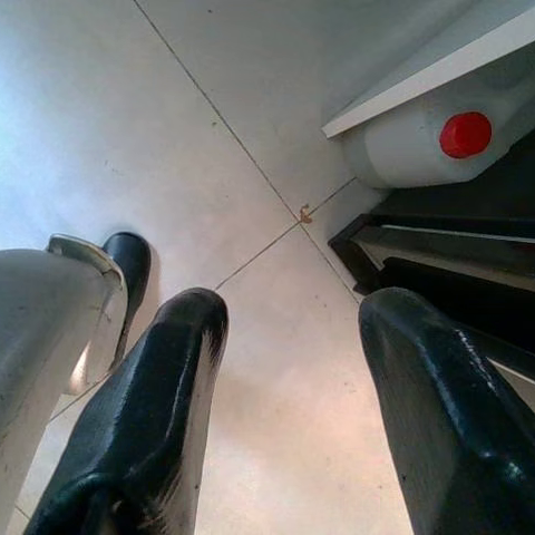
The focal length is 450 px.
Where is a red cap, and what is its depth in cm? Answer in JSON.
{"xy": [467, 133], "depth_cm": 43.1}
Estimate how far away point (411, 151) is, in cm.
49.6
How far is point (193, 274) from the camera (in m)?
0.64
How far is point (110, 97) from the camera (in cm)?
58.8
